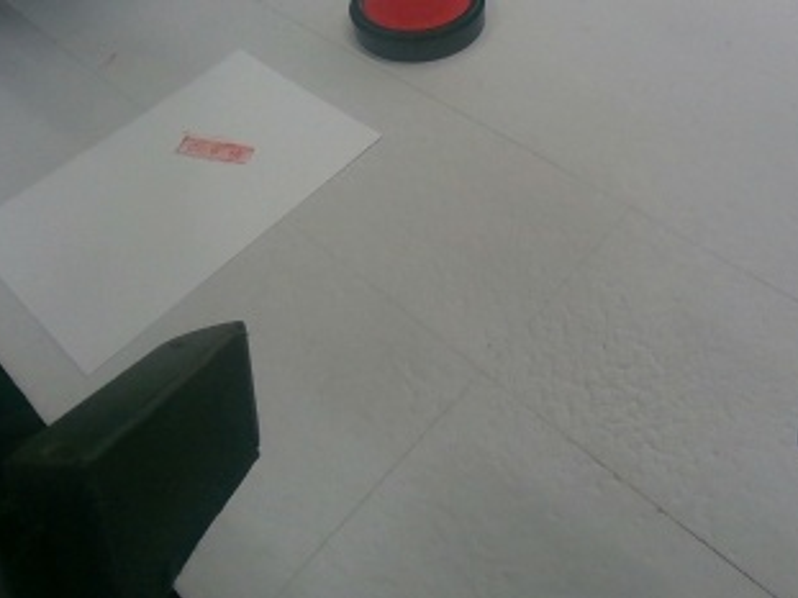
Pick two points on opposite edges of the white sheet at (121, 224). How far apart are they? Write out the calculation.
Actual size ≈ 14.7 cm
Edges: (25, 304), (293, 85)
Size in the image = sqrt((293 - 25)^2 + (304 - 85)^2) = 346 px
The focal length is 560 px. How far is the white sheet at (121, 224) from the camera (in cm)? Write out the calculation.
Distance from the camera = focal length * actual size / size in the image = 560 * 14.7 / 346 = 23.8 cm
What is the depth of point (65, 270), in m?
0.22
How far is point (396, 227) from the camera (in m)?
0.22
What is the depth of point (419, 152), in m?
0.24
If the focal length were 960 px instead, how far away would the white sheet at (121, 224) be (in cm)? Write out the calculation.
Distance from the camera = focal length * actual size / size in the image = 960 * 14.7 / 346 = 40.8 cm
